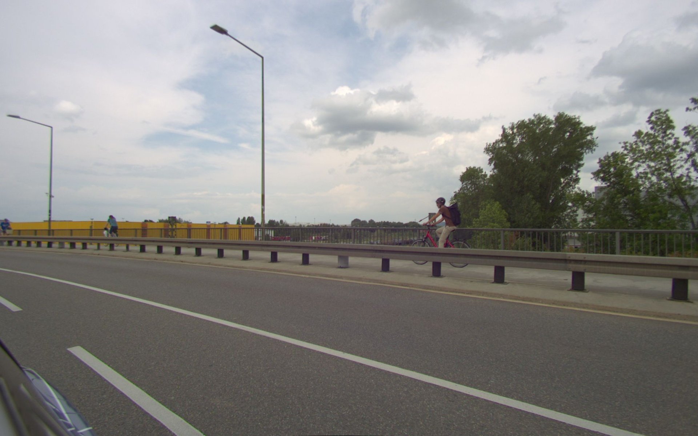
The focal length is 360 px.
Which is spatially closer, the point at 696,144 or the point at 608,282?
the point at 608,282

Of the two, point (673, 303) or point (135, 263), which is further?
point (135, 263)

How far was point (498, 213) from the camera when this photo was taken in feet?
179

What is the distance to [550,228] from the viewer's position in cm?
898

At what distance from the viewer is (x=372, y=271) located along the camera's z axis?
350 inches

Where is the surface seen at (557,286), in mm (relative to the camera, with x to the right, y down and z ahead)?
(3948, 1255, 6703)

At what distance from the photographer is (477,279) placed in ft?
24.8

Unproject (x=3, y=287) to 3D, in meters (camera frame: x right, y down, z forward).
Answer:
(-7.88, 1.60, 8.41)

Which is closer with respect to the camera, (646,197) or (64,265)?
(64,265)

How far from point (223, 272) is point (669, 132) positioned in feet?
117

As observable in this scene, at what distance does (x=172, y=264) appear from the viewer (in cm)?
1190

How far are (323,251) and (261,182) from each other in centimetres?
744

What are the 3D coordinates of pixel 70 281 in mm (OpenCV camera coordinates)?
(-6857, 1571, 9119)

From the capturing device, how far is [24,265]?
13275mm

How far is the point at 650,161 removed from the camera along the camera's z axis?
2791 cm

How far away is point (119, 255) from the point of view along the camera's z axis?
600 inches

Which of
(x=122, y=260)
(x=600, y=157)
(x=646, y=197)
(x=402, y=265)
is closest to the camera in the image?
(x=402, y=265)

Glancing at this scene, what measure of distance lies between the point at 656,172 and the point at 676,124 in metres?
3.78

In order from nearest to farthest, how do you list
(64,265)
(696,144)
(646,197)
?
(64,265) < (696,144) < (646,197)

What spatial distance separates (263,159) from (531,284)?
478 inches

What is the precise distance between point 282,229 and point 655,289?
452 inches

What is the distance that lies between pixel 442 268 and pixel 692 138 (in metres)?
29.5

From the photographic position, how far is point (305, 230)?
13989 millimetres
